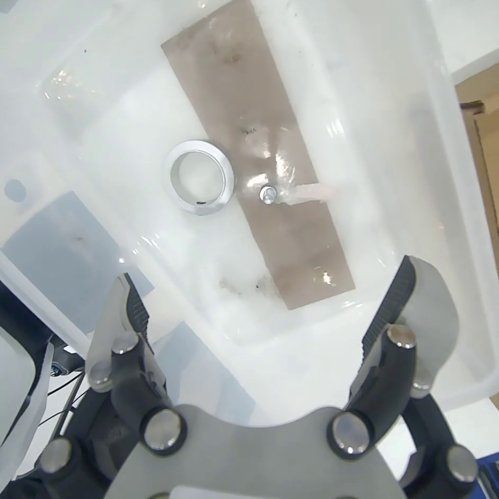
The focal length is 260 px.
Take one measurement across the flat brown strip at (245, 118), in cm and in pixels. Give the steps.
True size ≈ 21.8 cm
Opposite edges: (203, 18), (322, 299)
Apparent size = √((322 − 203)² + (299 − 18)²) = 305 px
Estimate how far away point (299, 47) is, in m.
0.150
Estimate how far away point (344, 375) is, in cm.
26.6
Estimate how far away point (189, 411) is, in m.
0.063
